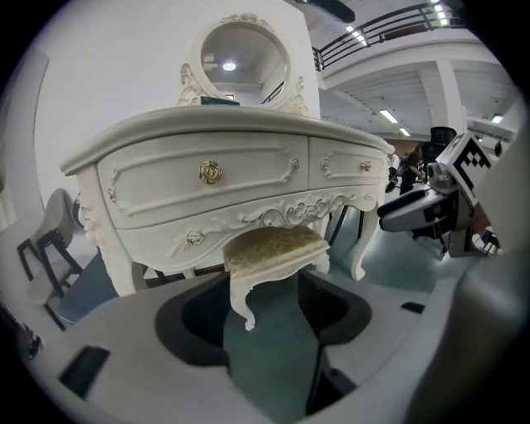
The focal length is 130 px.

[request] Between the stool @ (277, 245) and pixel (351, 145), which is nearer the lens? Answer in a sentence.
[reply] I'd say pixel (351, 145).
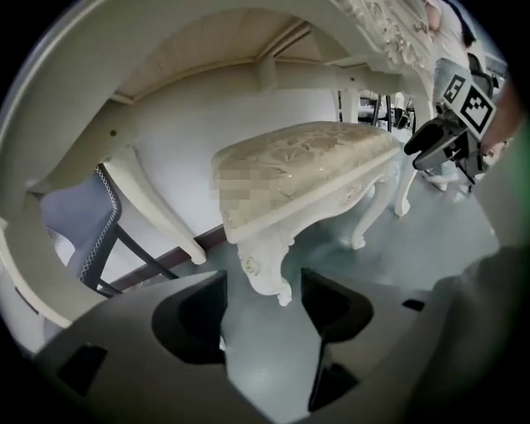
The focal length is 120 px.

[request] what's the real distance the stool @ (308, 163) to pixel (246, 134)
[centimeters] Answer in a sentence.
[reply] I'd say 40.1 centimeters.
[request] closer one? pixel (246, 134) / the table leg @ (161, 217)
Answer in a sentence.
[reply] The table leg @ (161, 217) is in front.
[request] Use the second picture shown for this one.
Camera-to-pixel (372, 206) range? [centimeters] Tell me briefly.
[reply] About 28.9 centimeters from the camera.
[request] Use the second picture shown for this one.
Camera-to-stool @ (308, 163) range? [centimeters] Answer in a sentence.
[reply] I'd say 11.1 centimeters.
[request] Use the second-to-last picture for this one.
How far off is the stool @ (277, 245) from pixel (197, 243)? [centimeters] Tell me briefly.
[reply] 25.6 centimeters
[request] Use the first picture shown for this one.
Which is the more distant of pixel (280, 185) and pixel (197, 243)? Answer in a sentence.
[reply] Pixel (280, 185) sits farther back.
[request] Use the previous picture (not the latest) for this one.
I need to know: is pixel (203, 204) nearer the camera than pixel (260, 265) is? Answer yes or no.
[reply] yes
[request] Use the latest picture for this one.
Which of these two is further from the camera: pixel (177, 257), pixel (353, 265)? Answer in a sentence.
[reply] It's pixel (177, 257).
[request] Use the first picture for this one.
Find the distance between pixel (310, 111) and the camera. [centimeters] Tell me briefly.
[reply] About 57.5 centimeters.
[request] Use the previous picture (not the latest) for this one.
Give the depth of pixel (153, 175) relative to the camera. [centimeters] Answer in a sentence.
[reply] I'd say 13.5 centimeters.
